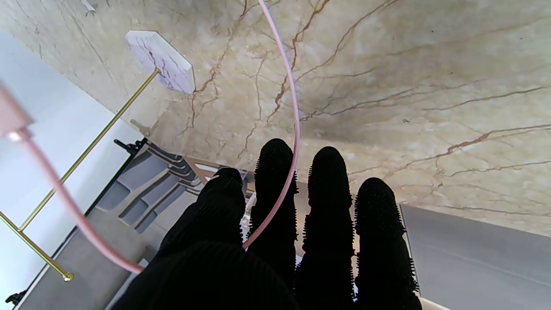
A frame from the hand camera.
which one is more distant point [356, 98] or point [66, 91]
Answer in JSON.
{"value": "point [66, 91]"}

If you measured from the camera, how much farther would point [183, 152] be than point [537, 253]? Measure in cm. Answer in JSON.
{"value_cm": 44.4}

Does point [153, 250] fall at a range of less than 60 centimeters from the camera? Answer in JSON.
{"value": false}

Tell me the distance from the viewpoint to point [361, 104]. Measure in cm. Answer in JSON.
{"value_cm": 22.5}

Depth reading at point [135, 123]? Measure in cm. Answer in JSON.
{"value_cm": 69.0}

